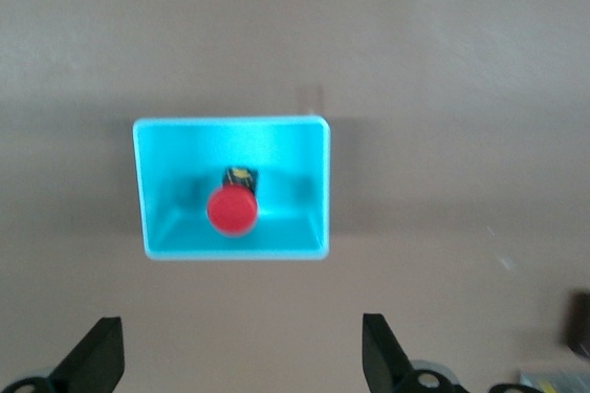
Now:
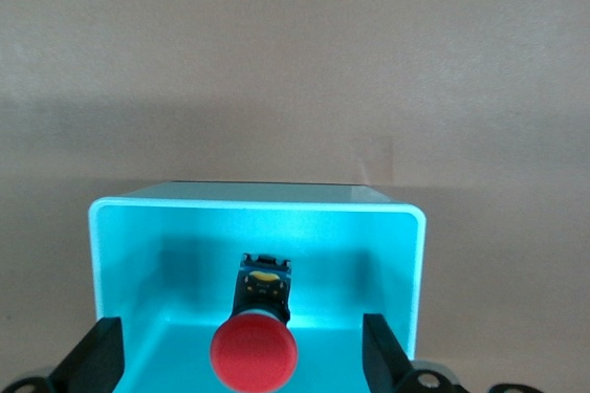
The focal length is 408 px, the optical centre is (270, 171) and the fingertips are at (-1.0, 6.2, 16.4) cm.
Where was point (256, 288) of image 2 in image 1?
[234, 179]
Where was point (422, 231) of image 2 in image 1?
[327, 136]
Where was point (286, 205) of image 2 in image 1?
[246, 119]
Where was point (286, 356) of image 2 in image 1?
[250, 209]
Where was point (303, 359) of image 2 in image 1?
[266, 228]
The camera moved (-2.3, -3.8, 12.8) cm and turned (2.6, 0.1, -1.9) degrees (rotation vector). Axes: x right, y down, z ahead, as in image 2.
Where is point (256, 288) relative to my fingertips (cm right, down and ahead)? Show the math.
Same point in image 1: (234, 179)
Lens distortion: small
Corrected for the turn = (234, 179) rotated by (-2.6, -0.1, 1.9) degrees = (233, 196)
Parallax in y = 196 - 288 = -92 px
Pixels from centre = 196 - 171 = 25 px
Depth = (focal length * move down - pixels from centre * move ahead) / parallax = (408 * (-3.8) - 25 * 12.8) / (-92) = (-1550.4 - 320) / (-92) = -1870.4 / (-92) = 20.3 cm
Right of the camera = (x - centre x) * depth / focal length = (256 - 270) * 20.3 / 408 = -0.7 cm
Down from the camera = (y - centre y) * depth / focal length = (288 - 171) * 20.3 / 408 = 5.8 cm
From the fingertips = (right, down, depth) - fingertips = (-0.7, 5.8, 20.3) - (-1.0, 6.2, 16.4) = (0.3, -0.4, 3.9) cm
Between the fingers? no
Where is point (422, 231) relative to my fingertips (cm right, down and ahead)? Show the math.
Same point in image 1: (327, 136)
Lens distortion: small
Corrected for the turn = (327, 136) rotated by (-2.6, -0.1, 1.9) degrees = (327, 156)
Parallax in x = 327 - 422 = -95 px
Pixels from centre = 327 - 270 = 57 px
Depth = (focal length * move right - pixels from centre * move ahead) / parallax = (408 * (-2.3) - 57 * 12.8) / (-95) = (-938.4 - 729.6) / (-95) = -1668 / (-95) = 17.6 cm
Right of the camera = (x - centre x) * depth / focal length = (422 - 270) * 17.6 / 408 = 6.6 cm
Down from the camera = (y - centre y) * depth / focal length = (231 - 171) * 17.6 / 408 = 2.6 cm
From the fingertips = (right, down, depth) - fingertips = (6.6, 2.6, 17.6) - (-1.0, 6.2, 16.4) = (7.6, -3.6, 1.2) cm
Between the fingers? no
